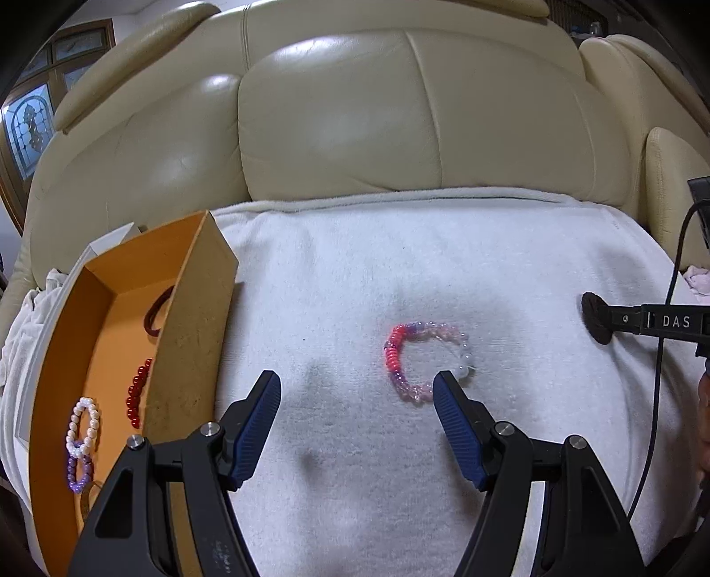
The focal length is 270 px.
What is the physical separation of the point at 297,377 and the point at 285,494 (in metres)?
0.072

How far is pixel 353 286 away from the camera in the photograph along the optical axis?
0.670ft

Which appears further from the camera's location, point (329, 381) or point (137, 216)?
point (137, 216)

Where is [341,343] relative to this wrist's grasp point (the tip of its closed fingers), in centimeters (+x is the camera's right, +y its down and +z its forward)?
(-0.8, -1.0, 4.2)

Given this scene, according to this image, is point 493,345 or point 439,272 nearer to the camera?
point 493,345

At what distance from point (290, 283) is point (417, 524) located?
0.623ft

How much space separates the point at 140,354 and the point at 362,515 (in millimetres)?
211

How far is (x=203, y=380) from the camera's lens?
0.147m

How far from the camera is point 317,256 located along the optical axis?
9.25 inches

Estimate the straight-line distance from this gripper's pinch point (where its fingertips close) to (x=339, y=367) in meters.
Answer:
0.033

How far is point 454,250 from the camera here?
0.219 meters

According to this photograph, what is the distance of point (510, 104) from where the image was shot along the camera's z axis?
0.231m

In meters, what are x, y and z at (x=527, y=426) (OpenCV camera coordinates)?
(0.098, 0.069, 0.121)

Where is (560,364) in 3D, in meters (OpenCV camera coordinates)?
(0.136, 0.039, 0.141)

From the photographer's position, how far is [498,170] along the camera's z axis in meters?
0.268

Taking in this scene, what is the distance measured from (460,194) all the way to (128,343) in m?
0.385

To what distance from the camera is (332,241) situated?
0.246 m

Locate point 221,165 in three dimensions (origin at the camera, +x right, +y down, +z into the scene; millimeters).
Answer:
(-183, -191, 307)

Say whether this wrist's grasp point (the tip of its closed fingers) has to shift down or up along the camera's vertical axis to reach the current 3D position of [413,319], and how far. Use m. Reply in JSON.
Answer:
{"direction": "up", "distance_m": 0.025}

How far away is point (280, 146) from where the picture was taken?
28.5 centimetres

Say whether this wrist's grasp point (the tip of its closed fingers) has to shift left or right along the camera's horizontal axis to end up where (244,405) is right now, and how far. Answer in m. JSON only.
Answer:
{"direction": "left", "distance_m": 0.040}

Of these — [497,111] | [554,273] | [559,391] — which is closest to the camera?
[559,391]

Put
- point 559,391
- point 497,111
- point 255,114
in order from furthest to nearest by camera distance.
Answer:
1. point 255,114
2. point 497,111
3. point 559,391

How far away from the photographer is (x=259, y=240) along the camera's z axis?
26.6 centimetres

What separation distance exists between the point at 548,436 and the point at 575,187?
14.31 inches

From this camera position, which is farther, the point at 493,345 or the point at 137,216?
the point at 137,216

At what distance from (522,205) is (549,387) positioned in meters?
0.231
